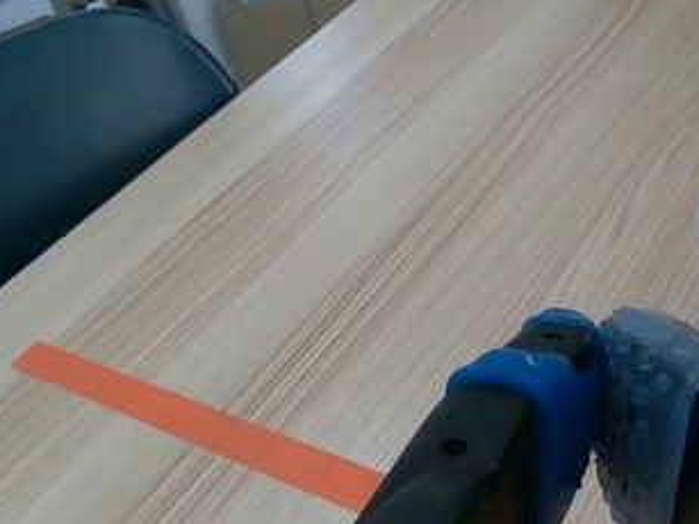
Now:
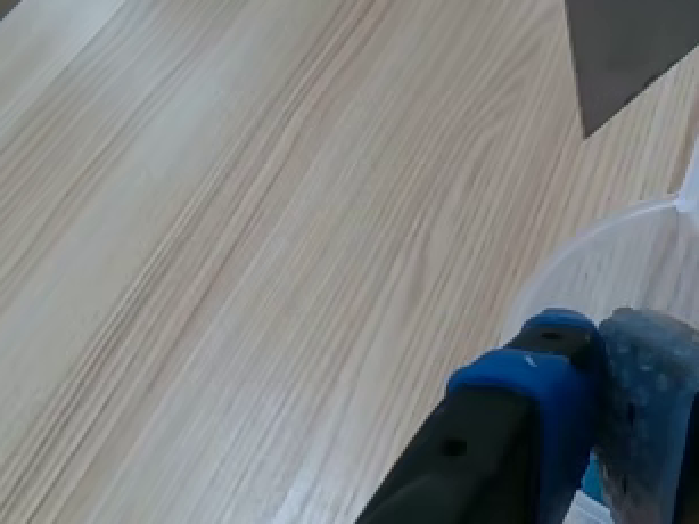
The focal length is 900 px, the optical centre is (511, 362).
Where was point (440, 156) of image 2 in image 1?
[645, 146]
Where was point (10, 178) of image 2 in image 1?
[319, 138]
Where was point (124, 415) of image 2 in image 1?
[400, 288]
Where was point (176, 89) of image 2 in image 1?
[445, 89]
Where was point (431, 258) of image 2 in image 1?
[632, 210]
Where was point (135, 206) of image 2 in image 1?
[411, 162]
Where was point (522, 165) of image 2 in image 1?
out of view
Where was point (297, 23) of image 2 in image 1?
[539, 52]
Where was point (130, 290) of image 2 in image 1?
[407, 214]
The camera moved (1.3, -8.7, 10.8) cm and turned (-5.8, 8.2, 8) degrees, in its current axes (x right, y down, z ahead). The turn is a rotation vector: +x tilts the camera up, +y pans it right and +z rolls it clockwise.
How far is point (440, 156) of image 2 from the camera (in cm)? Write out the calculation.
Match in image 1: (645, 146)
Lens distortion: small
Corrected for the turn = (645, 146) rotated by (5.8, -8.2, -8) degrees = (479, 41)
Parallax in y = 41 − 156 = -115 px
Pixels from centre = 41 − 362 = -321 px
Depth = (focal length × move down − pixels from centre × move ahead) / parallax = (900 × (-8.7) − (-321) × 10.8) / (-115) = (-7830 − (-3466.8)) / (-115) = -4363.2 / (-115) = 37.9 cm
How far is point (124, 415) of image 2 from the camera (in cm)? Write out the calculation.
Match in image 1: (400, 288)
Lens distortion: small
Corrected for the turn = (400, 288) rotated by (5.8, -8.2, -8) degrees = (248, 218)
Parallax in y = 218 − 415 = -197 px
Pixels from centre = 218 − 362 = -144 px
Depth = (focal length × move down − pixels from centre × move ahead) / parallax = (900 × (-8.7) − (-144) × 10.8) / (-197) = (-7830 − (-1555.2)) / (-197) = -6274.8 / (-197) = 31.9 cm
